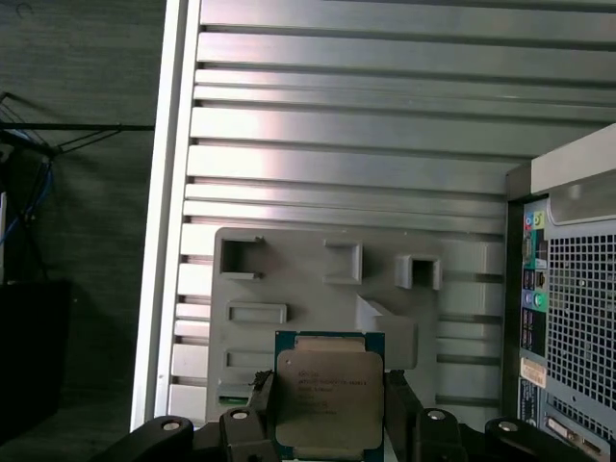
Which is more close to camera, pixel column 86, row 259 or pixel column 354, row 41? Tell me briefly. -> I'd say pixel column 354, row 41.
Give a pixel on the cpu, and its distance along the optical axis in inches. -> column 330, row 393, 5.9 inches
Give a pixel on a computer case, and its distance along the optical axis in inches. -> column 568, row 289, 11.4 inches
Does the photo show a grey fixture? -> yep
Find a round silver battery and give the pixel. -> There isn't a round silver battery in this view.
